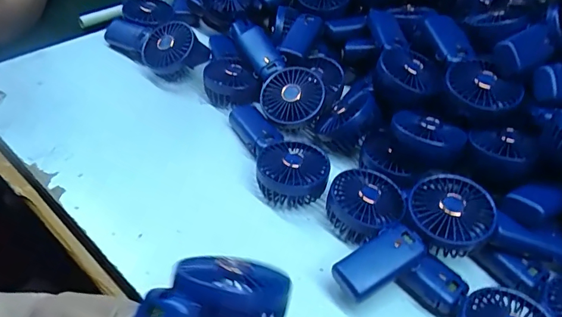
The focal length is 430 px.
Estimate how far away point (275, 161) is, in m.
0.529
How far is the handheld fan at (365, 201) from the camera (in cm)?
50.4
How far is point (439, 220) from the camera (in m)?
0.417
